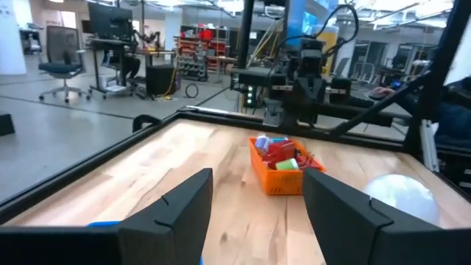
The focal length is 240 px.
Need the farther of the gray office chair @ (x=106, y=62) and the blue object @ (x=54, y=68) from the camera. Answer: gray office chair
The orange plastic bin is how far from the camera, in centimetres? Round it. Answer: 41
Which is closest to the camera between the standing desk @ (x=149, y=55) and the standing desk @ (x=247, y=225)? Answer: standing desk @ (x=247, y=225)
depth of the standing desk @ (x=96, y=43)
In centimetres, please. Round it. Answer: 354
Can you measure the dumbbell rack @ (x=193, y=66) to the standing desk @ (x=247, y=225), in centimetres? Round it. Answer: 476
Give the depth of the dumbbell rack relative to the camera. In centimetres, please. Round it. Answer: 478
